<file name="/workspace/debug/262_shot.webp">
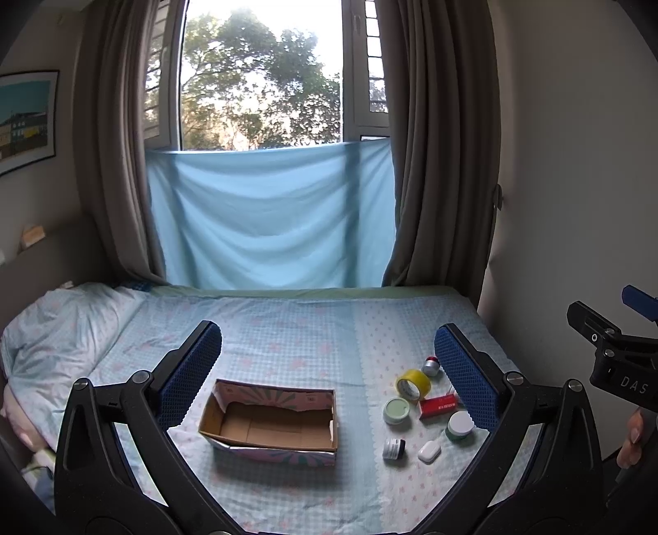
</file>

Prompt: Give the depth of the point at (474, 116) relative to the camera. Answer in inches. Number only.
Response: 31.4

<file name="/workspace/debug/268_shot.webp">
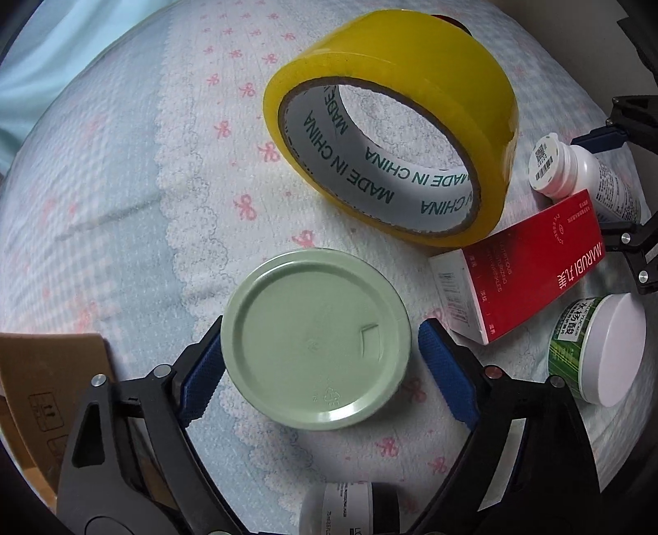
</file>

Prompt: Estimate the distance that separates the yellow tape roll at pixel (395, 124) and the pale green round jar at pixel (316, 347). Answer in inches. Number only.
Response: 5.1

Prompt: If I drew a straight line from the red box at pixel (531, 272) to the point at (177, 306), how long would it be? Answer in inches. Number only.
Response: 7.0

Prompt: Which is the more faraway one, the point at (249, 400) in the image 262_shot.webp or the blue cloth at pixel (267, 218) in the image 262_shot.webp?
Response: blue cloth at pixel (267, 218) in the image 262_shot.webp

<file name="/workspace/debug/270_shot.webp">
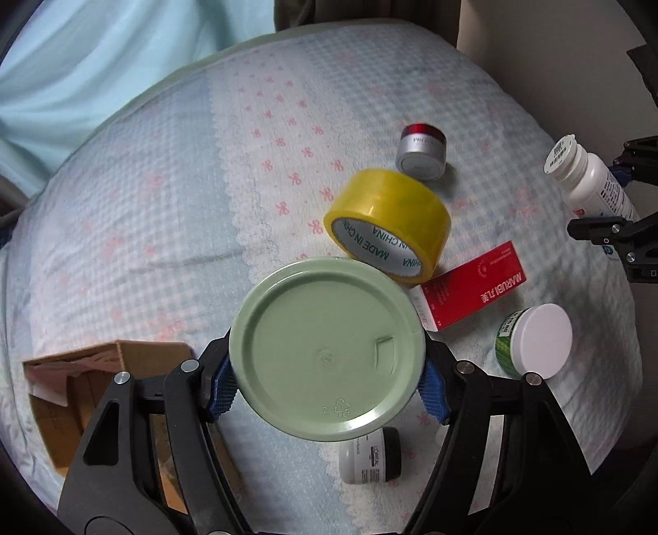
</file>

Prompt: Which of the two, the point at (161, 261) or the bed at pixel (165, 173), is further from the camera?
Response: bed at pixel (165, 173)

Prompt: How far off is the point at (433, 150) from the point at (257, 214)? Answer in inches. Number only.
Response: 7.4

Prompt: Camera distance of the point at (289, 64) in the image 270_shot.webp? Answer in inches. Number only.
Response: 13.3

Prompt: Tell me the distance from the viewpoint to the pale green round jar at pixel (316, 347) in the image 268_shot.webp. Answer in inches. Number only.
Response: 3.2

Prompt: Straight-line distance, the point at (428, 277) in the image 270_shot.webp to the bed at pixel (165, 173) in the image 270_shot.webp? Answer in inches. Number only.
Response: 13.5

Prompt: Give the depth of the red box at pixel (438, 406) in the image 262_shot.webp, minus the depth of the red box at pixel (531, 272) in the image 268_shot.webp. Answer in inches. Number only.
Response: 17.5

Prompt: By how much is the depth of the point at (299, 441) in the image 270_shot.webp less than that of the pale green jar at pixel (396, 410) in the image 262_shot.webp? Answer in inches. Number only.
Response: 13.7

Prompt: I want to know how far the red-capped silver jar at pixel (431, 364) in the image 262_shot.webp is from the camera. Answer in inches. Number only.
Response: 25.7

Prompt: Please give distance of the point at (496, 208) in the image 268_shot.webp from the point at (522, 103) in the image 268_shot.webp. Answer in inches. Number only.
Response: 6.7

